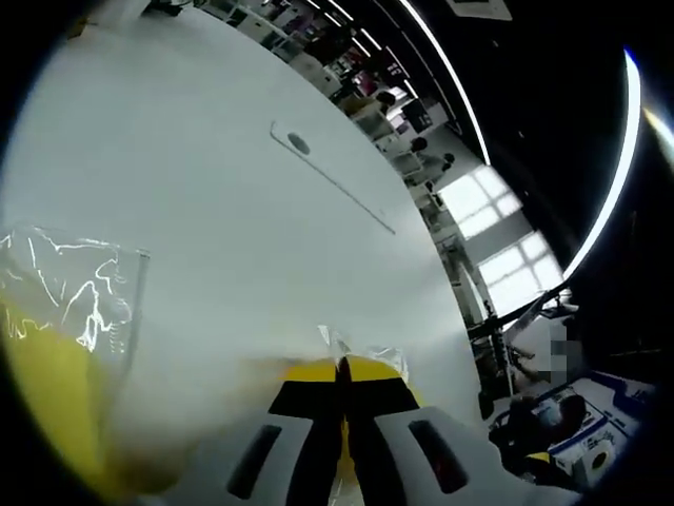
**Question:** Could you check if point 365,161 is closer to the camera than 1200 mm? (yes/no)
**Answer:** Yes.

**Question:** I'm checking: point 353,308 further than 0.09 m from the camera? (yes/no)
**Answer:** Yes.

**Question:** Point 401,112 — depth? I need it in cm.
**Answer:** Looks like 296.6 cm.

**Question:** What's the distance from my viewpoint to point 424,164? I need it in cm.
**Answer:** Point 424,164 sits about 315.1 cm away.

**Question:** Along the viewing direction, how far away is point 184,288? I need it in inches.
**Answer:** Point 184,288 sits about 3.6 in away.

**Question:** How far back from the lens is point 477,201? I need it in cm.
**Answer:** Its depth is about 460.7 cm.

